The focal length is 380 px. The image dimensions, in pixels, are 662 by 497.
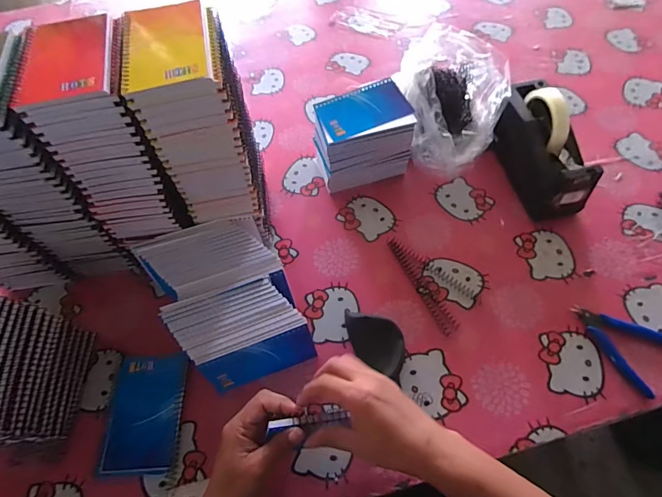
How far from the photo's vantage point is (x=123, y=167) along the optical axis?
0.42 metres

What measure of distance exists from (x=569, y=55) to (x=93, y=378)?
996 mm

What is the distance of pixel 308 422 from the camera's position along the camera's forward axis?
0.35m

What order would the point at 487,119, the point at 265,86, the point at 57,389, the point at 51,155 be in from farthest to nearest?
the point at 265,86 > the point at 487,119 > the point at 57,389 > the point at 51,155

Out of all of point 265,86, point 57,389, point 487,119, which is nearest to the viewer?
point 57,389

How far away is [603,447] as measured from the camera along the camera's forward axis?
3.728ft

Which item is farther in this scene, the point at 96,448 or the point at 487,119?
the point at 487,119

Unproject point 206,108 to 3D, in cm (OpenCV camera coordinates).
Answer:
(-12.3, -13.8, 37.5)

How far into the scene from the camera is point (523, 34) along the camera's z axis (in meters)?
0.80

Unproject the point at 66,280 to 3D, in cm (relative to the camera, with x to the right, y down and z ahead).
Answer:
(-38.9, 4.8, 55.9)

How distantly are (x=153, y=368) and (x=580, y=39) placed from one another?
985 mm

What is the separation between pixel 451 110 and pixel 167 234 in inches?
18.51

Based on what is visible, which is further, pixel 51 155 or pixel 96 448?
pixel 96 448

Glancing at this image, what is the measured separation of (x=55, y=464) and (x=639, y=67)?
3.721 ft

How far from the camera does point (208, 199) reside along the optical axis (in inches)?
19.17

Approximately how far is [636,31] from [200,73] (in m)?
0.92

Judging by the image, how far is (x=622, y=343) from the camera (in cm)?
48.4

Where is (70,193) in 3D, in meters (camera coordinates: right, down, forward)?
(-0.297, -0.062, 0.433)

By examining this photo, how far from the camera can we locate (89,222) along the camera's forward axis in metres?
0.47

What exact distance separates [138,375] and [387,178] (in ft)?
1.54

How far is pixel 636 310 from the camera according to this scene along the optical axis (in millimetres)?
500

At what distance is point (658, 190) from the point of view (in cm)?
58.3

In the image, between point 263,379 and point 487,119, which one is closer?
point 263,379
